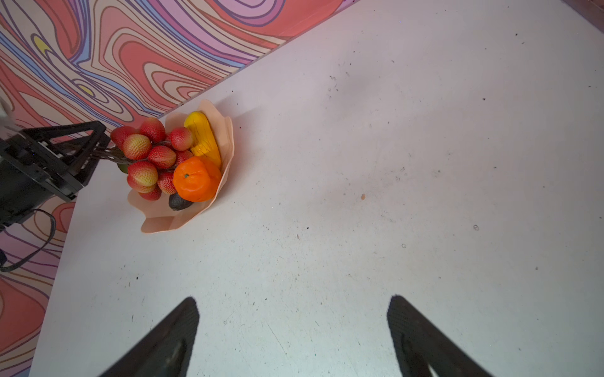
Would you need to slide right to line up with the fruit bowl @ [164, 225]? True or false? False.
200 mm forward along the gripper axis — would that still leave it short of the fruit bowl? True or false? True.
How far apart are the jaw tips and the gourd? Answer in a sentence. The straight-line distance between the gripper tips and the gourd is 393 mm.
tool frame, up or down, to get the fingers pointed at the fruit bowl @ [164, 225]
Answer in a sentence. In the gripper frame, pointing straight at the fruit bowl @ [164, 225] requires the gripper to move down.
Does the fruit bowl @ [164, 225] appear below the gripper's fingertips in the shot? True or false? False.
